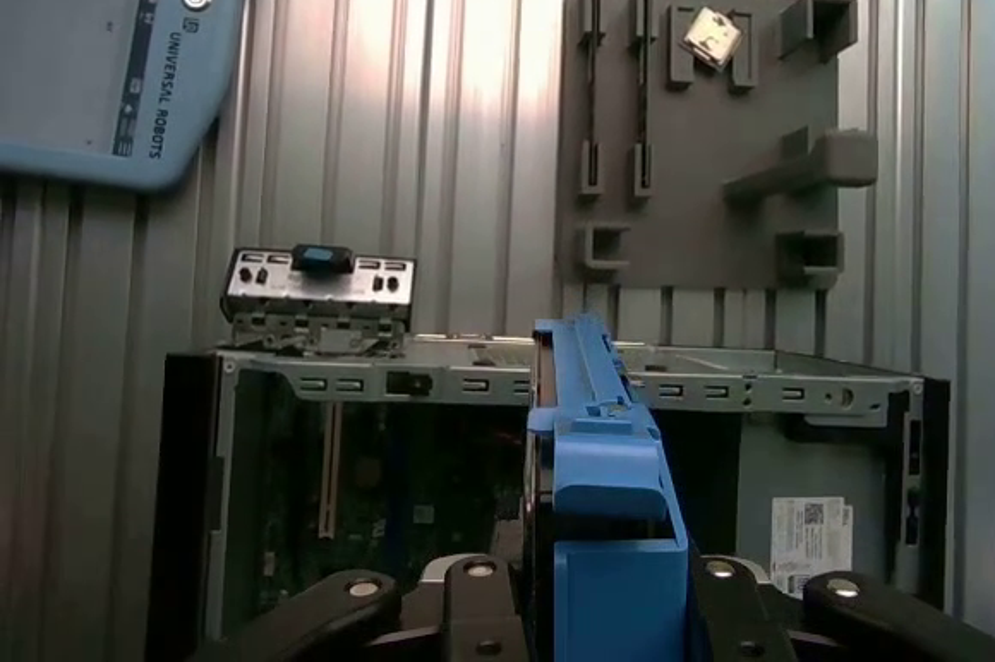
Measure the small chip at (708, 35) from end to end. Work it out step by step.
Physical span ≈ 3.6 cm
Edges: (692, 25), (735, 51)
Span in the image = sqrt((735 - 692)^2 + (51 - 25)^2) = 50 px
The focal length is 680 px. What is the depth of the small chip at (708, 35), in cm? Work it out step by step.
Depth = focal length * physical span / span in the image = 680 * 3.6 / 50 = 49.0 cm
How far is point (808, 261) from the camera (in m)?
0.473
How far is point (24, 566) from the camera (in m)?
0.423
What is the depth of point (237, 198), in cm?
44.8
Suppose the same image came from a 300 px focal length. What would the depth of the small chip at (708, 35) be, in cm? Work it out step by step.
Depth = focal length * physical span / span in the image = 300 * 3.6 / 50 = 21.6 cm
